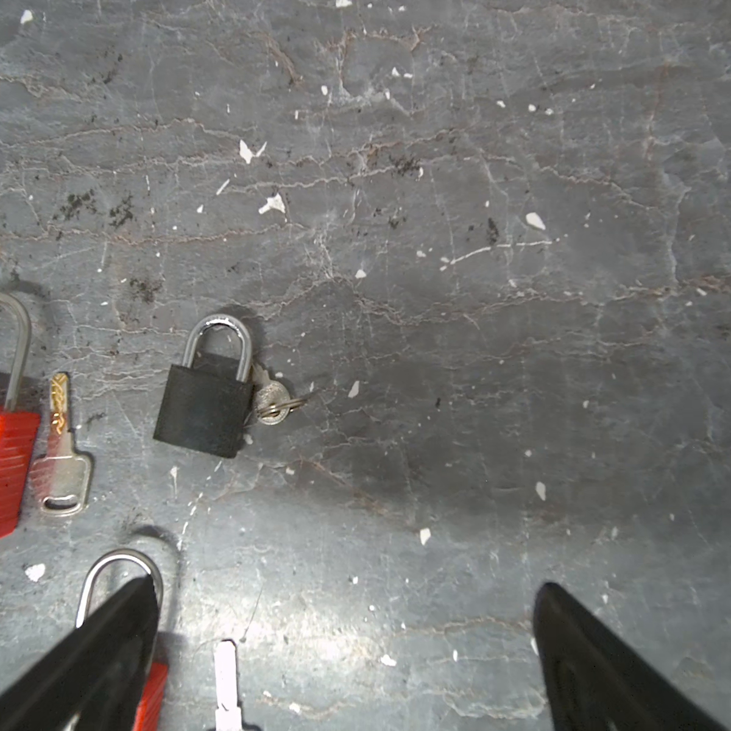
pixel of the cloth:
Not in view
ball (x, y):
Not found
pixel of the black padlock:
(201,412)
